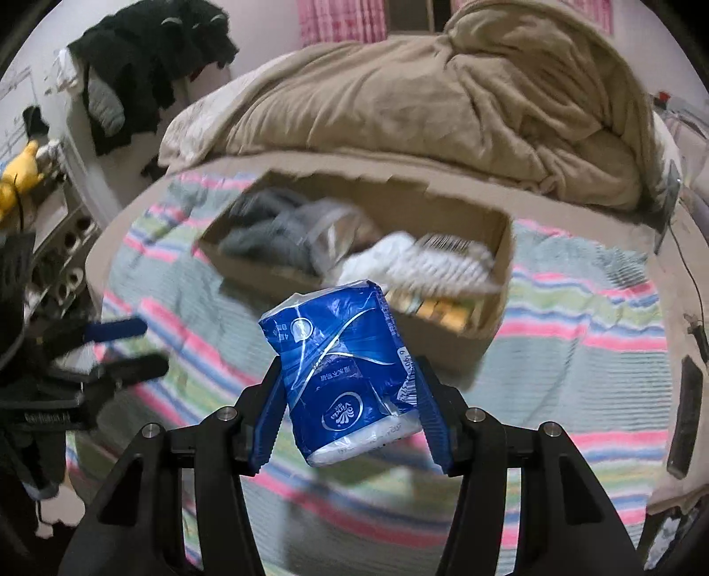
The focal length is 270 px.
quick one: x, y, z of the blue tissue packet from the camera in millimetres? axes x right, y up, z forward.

(-1, -33, 102)

